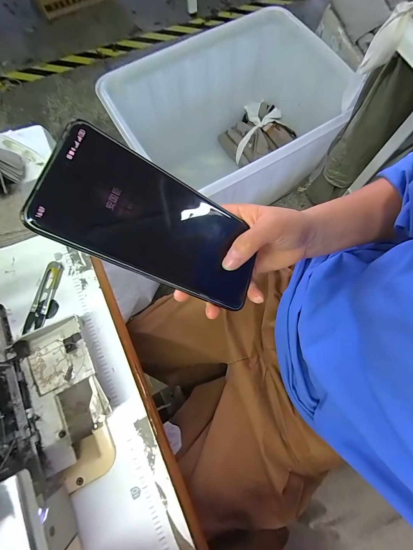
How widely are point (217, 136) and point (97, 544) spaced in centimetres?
143.1

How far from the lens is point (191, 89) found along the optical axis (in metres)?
1.037

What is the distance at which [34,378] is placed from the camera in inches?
11.75

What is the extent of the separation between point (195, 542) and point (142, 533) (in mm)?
57

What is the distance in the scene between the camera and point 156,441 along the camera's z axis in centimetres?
28.9

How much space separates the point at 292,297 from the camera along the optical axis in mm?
384

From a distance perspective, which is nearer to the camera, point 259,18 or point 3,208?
point 3,208

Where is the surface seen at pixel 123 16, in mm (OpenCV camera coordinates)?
(-476, -1504, 1551)

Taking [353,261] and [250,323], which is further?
[250,323]

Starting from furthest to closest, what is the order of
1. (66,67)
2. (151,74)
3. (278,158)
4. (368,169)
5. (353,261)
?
(66,67) > (151,74) > (368,169) > (278,158) > (353,261)

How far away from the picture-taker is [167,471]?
280 millimetres

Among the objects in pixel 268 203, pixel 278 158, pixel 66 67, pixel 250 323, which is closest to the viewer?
pixel 250 323

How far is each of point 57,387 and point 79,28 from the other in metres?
2.004

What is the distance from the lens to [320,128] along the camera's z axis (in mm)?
756

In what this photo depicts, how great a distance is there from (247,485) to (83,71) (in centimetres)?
197.8

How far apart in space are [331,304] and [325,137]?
69.7 centimetres

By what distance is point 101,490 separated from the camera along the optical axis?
0.272m

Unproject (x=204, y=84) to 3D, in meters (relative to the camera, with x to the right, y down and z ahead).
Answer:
(-0.004, -0.751, 1.024)

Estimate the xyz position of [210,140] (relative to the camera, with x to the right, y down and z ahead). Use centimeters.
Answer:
(2.5, -65.9, 126.4)

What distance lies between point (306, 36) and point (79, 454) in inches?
50.78

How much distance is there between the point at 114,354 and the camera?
317 millimetres

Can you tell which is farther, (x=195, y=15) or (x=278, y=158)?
(x=195, y=15)

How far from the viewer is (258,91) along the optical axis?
1.088 m
